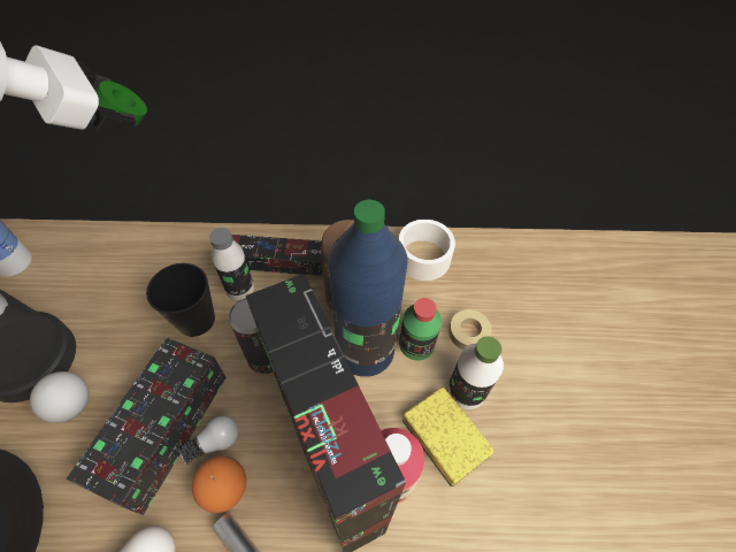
What's the depth of the bulb at (211, 438) in this frame?
Options: 2.778 m | 1.684 m | 1.020 m | 0.619 m
Answer:
0.619 m
Could you estimate how far the box at (281, 254) is from the camera?
Options: 0.552 m | 1.554 m | 1.101 m | 0.780 m
Answer:
0.780 m
Please determine how far apart the bottle at (420, 329) and the bulb at (211, 438) are.
Options: 0.303 m | 0.431 m
Answer:
0.303 m
The bottle at (420, 329) — depth?
Options: 0.370 m | 1.163 m | 2.063 m | 0.656 m
Answer:
0.656 m
Which one's nearer, the surface at (721, 320) or the surface at (306, 416)?
Options: the surface at (306, 416) | the surface at (721, 320)
Answer:
the surface at (306, 416)
I need to know if the surface at (15, 464) is closer than 0.28 m to the camera.
Options: No | Yes
Answer:
No
Need depth of the surface at (357, 495) from the camera.
Options: 0.333 m | 0.235 m | 0.672 m | 0.473 m
Answer:
0.333 m
So how far away from us is the surface at (101, 407) in this picture?
Options: 1.209 m | 0.378 m | 0.676 m
Answer:
0.676 m
